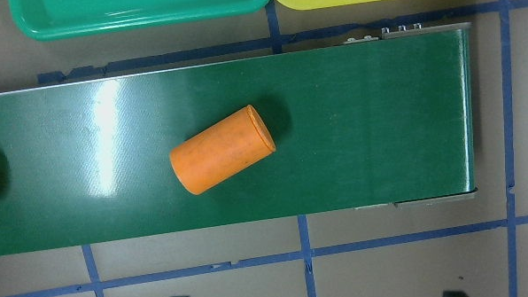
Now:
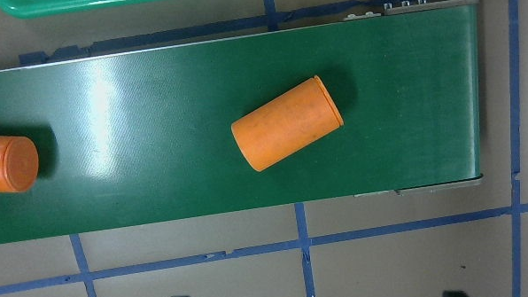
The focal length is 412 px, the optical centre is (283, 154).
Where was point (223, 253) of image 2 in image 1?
[229, 263]
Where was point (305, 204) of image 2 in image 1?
[307, 216]
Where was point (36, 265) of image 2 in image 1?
[49, 274]
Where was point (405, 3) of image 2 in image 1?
[401, 27]
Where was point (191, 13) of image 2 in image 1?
[200, 36]
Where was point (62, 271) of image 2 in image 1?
[74, 281]
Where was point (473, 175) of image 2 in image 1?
[467, 189]
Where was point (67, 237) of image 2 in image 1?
[79, 247]
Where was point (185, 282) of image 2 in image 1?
[192, 291]
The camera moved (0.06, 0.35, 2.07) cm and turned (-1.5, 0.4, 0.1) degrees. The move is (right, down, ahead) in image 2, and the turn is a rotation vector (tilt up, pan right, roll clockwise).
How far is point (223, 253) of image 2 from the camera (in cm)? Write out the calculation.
Same point in image 1: (229, 263)
Lens distortion: small
Without the rotation = (229, 263) rotated by (1.5, -0.4, -0.1) degrees = (227, 252)
Parallax in x = 227 - 223 = 4 px, too small to triangulate
Estimated depth ~ 45.9 cm
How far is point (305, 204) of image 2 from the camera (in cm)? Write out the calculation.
Same point in image 1: (307, 216)
Lens distortion: small
Without the rotation = (307, 216) rotated by (1.5, -0.4, -0.1) degrees = (304, 205)
Parallax in x = 304 - 305 = -1 px, too small to triangulate
Estimated depth ~ 44.7 cm
